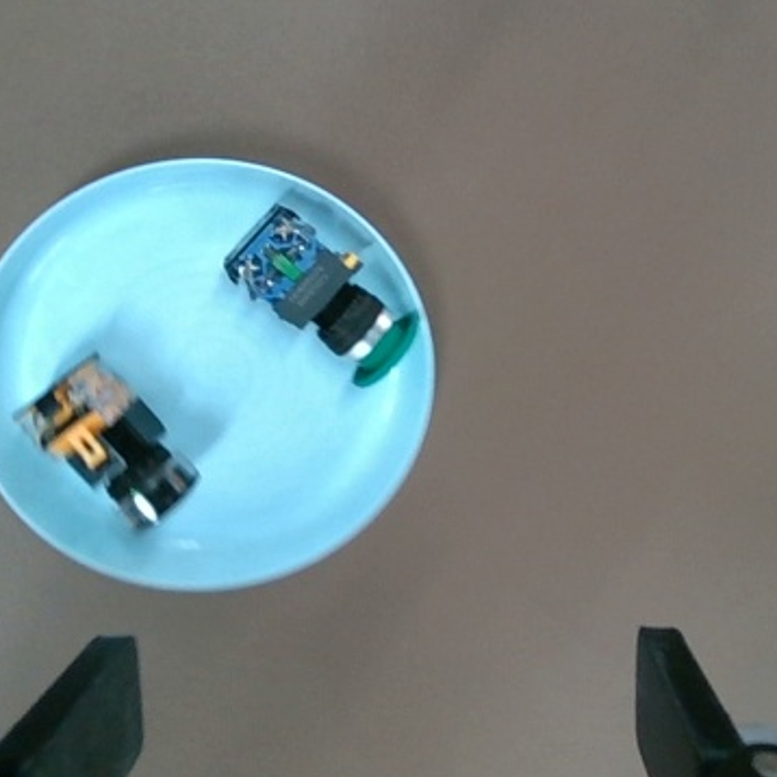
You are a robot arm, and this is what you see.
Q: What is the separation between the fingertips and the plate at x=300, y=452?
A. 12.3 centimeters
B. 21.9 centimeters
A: B. 21.9 centimeters
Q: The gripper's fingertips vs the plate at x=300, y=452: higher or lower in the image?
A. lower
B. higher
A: A. lower
